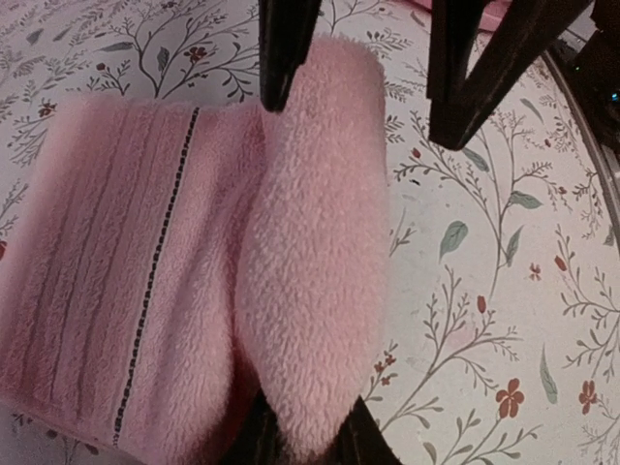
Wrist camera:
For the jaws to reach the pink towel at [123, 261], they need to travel 2.7in to the left, 1.1in up and 1.3in forward.
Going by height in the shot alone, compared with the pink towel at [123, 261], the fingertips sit lower.
